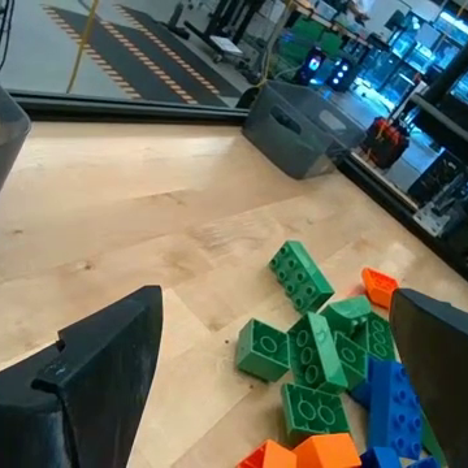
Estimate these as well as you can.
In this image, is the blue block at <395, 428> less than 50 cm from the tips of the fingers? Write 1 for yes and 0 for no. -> 1
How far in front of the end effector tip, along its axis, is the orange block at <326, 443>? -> 9.4 cm
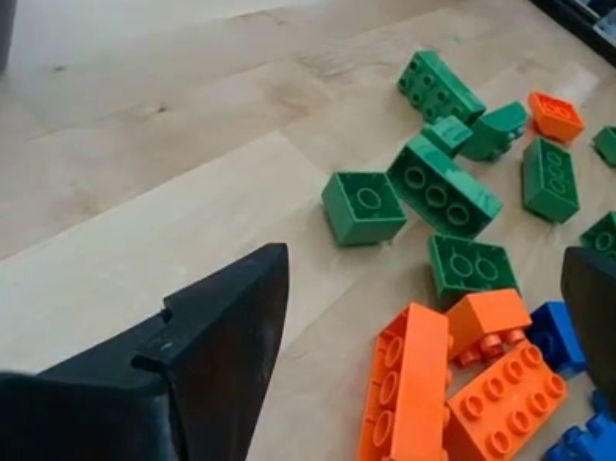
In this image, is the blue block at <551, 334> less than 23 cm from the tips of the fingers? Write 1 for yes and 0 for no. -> 1
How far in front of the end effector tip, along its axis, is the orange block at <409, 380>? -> 5.6 cm
